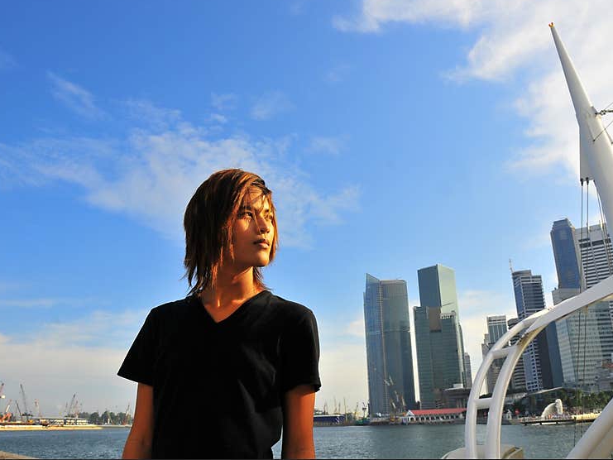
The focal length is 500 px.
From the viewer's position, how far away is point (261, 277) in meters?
1.68

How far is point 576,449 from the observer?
687 cm

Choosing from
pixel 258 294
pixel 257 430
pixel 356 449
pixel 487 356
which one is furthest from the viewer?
pixel 356 449

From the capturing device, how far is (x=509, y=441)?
5907cm

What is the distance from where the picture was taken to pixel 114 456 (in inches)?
1997

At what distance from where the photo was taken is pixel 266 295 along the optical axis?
150cm

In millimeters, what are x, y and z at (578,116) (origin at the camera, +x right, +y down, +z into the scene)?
(8060, -3361, 14944)

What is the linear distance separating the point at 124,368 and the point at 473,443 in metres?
16.7

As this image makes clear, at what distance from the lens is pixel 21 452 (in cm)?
6802

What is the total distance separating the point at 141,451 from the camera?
1.44 metres

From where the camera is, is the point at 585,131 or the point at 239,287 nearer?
the point at 239,287

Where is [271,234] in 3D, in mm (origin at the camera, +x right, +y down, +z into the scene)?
(-108, 15, 1540)

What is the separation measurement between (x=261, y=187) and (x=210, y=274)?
31 centimetres

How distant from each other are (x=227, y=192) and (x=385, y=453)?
58.9m

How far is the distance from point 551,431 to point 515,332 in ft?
239

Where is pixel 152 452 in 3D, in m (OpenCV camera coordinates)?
(-0.44, 0.63, 1.39)

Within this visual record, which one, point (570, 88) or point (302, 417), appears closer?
point (302, 417)

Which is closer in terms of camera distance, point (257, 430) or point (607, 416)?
point (257, 430)

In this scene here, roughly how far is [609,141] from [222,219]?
15.6 meters

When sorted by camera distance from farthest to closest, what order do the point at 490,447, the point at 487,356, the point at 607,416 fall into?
the point at 487,356, the point at 490,447, the point at 607,416

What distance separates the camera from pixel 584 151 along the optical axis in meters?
14.8

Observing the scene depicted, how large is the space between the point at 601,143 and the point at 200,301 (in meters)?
15.6

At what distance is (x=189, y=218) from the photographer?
62.5 inches
